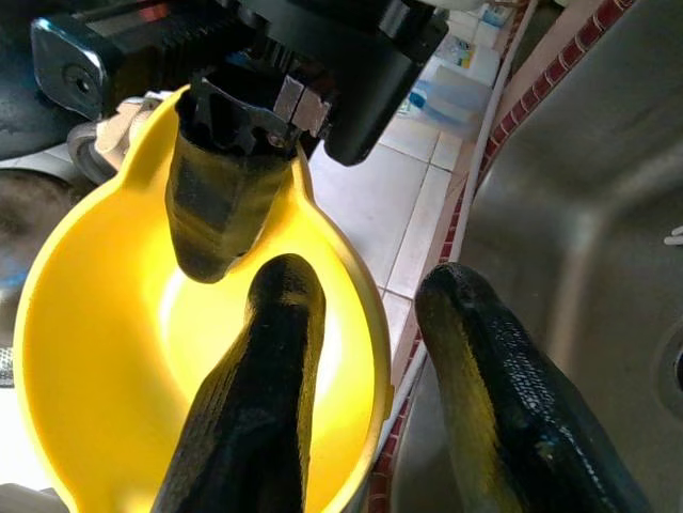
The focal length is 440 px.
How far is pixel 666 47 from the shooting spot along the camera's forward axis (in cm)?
31.4

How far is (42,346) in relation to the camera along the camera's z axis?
5.40 inches

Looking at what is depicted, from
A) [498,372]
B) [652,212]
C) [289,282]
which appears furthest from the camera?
[652,212]

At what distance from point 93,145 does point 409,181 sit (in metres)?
0.384

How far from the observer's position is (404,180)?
0.601m

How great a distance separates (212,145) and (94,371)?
10.1cm

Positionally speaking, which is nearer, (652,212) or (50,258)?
(50,258)

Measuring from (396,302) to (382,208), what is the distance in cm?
13.0

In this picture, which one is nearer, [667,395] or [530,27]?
[667,395]

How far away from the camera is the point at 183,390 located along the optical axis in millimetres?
170

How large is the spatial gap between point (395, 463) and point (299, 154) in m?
0.368

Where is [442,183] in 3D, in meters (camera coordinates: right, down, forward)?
(0.137, -0.104, 0.606)

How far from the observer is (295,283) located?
8.7cm

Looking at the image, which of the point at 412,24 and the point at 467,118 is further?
the point at 467,118

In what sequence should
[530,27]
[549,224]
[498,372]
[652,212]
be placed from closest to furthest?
[498,372] → [652,212] → [549,224] → [530,27]

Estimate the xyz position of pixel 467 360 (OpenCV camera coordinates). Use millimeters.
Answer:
(21, 17, 72)

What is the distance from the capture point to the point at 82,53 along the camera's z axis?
70 millimetres

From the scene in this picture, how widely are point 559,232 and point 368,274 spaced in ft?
1.426

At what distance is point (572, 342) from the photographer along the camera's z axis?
1.433 ft

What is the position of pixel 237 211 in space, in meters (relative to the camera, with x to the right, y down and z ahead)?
(-0.031, -0.013, 0.121)

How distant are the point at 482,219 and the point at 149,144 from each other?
41.0cm

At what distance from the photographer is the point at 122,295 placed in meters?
0.157

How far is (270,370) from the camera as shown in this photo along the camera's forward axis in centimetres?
6.2
